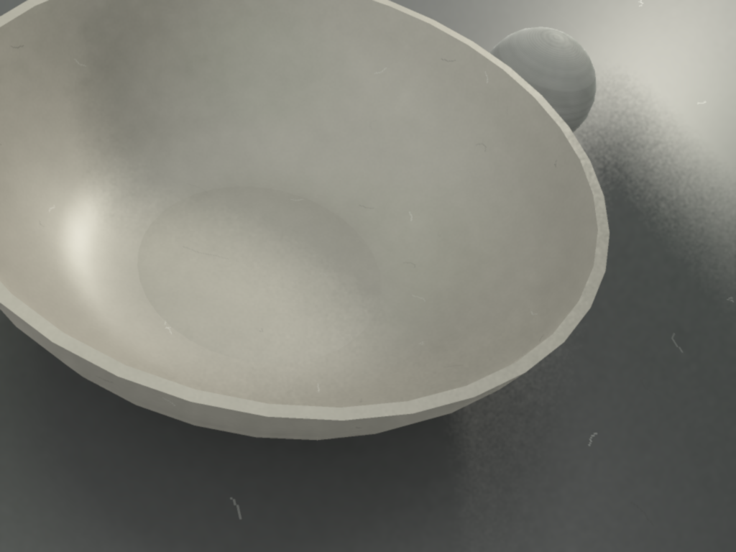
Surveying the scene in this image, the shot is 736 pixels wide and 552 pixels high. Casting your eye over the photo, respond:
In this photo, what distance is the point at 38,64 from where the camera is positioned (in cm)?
26.3

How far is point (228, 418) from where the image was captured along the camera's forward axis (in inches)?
7.43

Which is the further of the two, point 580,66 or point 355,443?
point 580,66

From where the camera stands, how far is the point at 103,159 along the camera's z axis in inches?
10.93

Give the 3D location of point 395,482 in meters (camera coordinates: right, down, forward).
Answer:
(0.007, 0.050, 0.238)

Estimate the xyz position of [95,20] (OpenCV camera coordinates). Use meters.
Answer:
(-0.076, -0.071, 0.276)

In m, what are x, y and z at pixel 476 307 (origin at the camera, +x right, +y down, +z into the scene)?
(0.029, 0.009, 0.263)

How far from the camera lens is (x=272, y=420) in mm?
186

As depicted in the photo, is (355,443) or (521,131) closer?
(355,443)

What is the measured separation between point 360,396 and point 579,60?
147 millimetres

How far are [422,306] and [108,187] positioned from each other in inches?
3.67

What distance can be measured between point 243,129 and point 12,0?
0.106 meters

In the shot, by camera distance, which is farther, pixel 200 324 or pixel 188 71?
pixel 188 71

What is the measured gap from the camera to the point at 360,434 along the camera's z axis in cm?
20.6

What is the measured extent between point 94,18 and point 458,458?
0.512ft

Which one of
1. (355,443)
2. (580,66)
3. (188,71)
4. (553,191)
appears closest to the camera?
(355,443)

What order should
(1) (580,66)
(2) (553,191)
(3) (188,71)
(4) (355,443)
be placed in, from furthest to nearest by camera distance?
1. (1) (580,66)
2. (3) (188,71)
3. (2) (553,191)
4. (4) (355,443)

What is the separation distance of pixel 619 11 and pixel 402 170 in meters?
0.188

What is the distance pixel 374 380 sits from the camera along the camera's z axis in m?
0.249

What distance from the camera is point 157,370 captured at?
0.235 m

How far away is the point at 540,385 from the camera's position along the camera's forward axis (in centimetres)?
27.0

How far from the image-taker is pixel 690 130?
379mm

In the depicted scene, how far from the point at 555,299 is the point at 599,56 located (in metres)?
0.194
